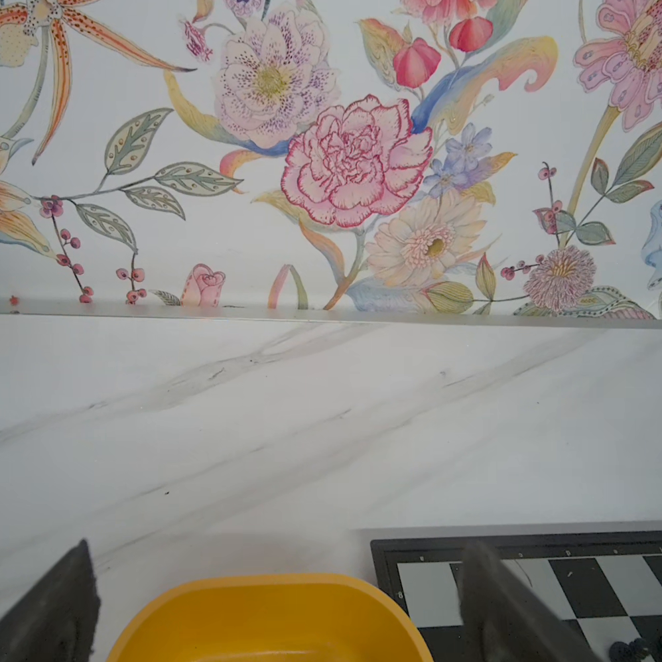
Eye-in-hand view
(1) Which thirds line could the black pawn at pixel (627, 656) reach without crossing the centre of the frame: left or right?
Solution: right
(2) Would a gripper nudging the black pawn straight to the image's closest side edge push it left or right?
Solution: right
